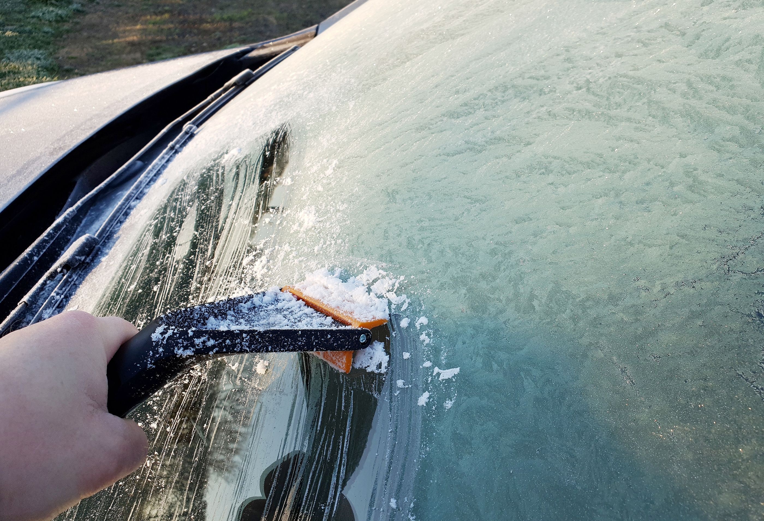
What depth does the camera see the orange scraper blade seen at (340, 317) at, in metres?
0.365 m
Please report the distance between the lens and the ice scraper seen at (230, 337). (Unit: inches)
13.2 in
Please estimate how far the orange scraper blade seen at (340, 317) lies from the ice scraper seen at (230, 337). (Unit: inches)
2.5 in
